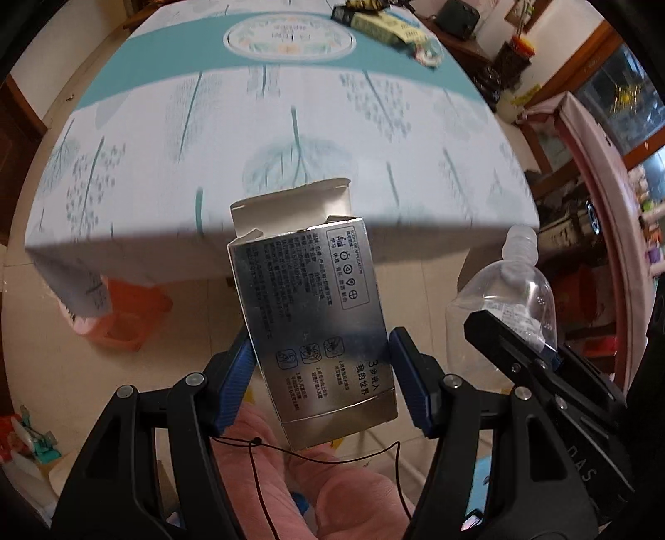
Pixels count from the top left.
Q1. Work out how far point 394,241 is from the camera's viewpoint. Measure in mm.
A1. 216 millimetres.

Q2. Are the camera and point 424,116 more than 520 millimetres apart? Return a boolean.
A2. False

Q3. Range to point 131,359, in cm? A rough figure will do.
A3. 68 centimetres.

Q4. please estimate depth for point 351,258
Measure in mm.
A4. 114 millimetres.

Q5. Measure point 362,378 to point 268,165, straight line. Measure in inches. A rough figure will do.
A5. 6 inches.

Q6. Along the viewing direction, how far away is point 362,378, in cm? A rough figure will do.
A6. 11 centimetres.

